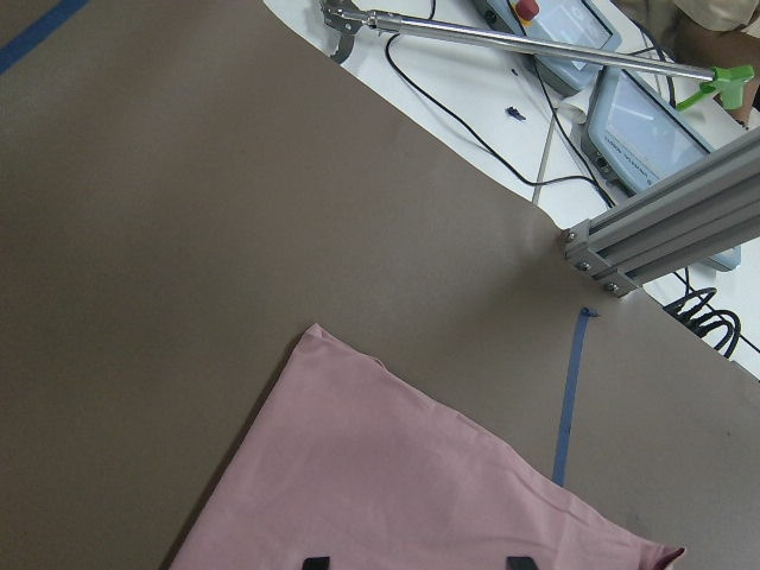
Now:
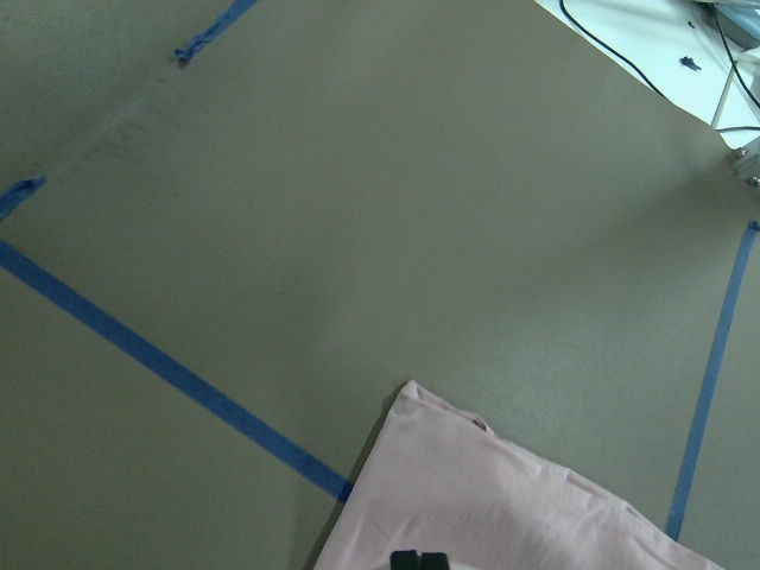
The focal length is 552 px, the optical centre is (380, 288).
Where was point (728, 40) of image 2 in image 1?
[547, 87]
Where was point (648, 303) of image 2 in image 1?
[493, 422]
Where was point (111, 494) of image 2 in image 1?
out of view
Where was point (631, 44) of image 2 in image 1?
[459, 96]
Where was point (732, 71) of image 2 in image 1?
[553, 119]
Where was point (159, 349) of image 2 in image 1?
out of view
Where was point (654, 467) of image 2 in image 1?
out of view
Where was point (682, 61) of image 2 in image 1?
[508, 111]
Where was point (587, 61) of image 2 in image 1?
[414, 144]
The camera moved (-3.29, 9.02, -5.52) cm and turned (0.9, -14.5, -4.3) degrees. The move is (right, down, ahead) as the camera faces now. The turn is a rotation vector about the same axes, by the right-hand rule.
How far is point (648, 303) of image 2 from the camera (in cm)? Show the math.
Same point in image 1: (493, 422)
Lens distortion: small
With the camera's turn undone = (493, 422) rotated by (-0.9, 14.5, 4.3) degrees = (639, 458)
Disparity in y = 458 − 303 = 155 px
Pixels from centre = 458 − 288 = 170 px
Depth = (focal length × move down − pixels from centre × move ahead) / disparity = (552 × 9.02 − 170 × (-5.52)) / 155 = (4979.04 − (-938.4)) / 155 = 5917.44 / 155 = 38.2 cm
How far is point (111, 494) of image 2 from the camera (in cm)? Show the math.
Same point in image 1: out of view, so can't triangulate
Depth by eye ≈ 24.4 cm
